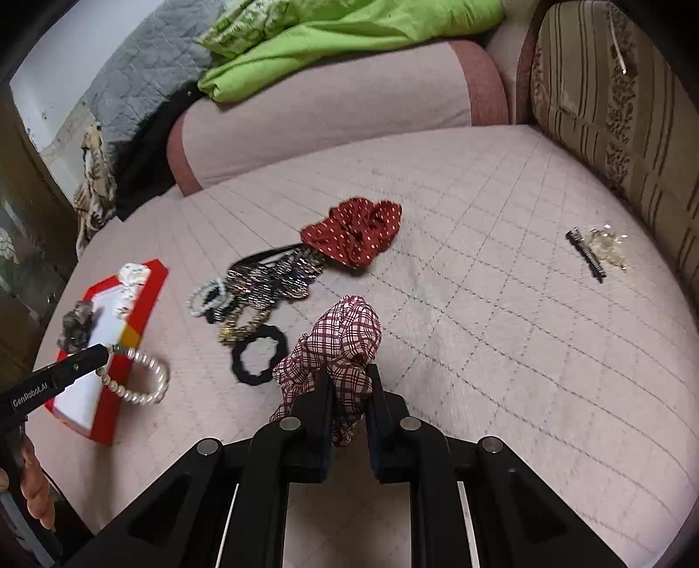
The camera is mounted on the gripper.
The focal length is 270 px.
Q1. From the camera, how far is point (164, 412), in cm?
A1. Approximately 20.1 cm.

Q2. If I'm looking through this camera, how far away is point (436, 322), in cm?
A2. Approximately 19.2 cm.

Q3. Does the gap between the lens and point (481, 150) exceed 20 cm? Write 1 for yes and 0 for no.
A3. 1

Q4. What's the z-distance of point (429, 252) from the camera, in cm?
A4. Approximately 23.4 cm.

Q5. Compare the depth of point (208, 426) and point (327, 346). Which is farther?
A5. Point (208, 426).

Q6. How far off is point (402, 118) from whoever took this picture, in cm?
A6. Approximately 42.3 cm.

